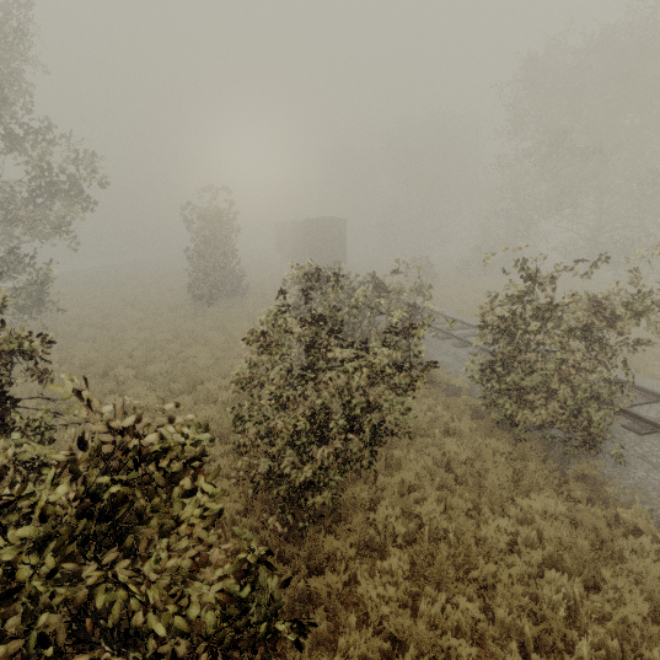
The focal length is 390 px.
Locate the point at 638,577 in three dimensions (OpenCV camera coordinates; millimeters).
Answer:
(4147, 3319, 5844)

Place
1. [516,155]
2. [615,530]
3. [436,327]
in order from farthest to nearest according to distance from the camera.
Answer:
[516,155], [436,327], [615,530]

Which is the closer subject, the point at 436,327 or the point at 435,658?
the point at 435,658

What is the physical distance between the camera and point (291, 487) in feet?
20.6

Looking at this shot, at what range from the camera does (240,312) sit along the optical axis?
871 inches

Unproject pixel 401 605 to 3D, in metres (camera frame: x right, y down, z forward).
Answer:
(0.94, 3.71, 5.65)

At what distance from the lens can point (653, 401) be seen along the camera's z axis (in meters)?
10.2

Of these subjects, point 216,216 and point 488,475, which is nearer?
point 488,475

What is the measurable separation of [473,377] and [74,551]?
684 centimetres

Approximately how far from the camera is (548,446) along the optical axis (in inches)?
354

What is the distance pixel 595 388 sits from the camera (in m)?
8.51

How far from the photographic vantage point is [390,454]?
9009 mm

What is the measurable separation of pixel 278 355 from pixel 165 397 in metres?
6.31

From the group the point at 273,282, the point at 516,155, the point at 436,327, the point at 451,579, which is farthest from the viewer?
the point at 273,282

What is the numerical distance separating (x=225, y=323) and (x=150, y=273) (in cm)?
2556

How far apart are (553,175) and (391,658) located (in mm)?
26171

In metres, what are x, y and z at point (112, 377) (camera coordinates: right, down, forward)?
(-7.30, 1.57, 12.79)

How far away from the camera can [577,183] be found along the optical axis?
24.6 metres

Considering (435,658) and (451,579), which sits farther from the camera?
(451,579)

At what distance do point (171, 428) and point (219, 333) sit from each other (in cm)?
1440

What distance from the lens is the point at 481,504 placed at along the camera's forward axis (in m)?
7.43
